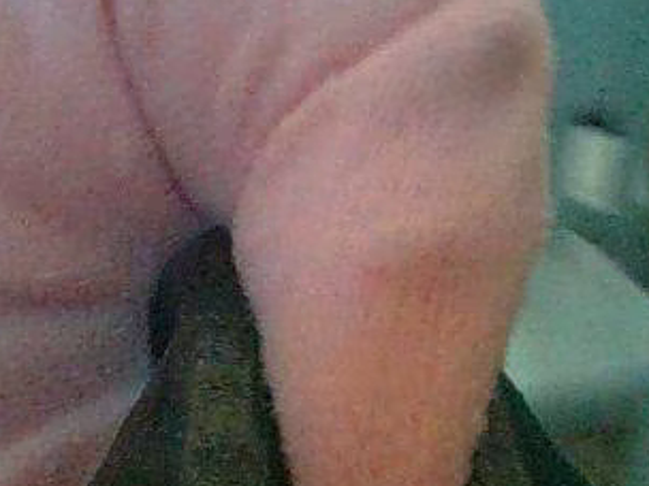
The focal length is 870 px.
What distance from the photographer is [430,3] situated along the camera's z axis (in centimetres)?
7.7

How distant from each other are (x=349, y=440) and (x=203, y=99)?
0.146ft

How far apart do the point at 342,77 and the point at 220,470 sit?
0.115 feet

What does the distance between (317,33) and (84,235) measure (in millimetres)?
38

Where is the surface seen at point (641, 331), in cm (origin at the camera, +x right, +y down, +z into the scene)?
(32.0, 8.9, 92.4)

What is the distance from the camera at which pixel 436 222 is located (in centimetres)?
6.4

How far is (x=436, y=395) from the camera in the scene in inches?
2.46

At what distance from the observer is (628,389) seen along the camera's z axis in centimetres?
89.1

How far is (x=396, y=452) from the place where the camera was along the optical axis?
2.42 inches

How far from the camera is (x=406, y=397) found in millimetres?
62

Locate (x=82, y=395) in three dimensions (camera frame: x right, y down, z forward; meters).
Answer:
(-0.028, 0.018, 0.099)

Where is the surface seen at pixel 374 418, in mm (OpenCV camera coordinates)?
(3, 12, 62)

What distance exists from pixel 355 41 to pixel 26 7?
48mm

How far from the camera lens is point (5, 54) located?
103mm

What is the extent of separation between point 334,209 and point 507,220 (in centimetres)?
1.3

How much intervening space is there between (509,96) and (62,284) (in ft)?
0.18

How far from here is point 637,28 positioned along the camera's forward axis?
923mm

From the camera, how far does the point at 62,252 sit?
0.323 ft
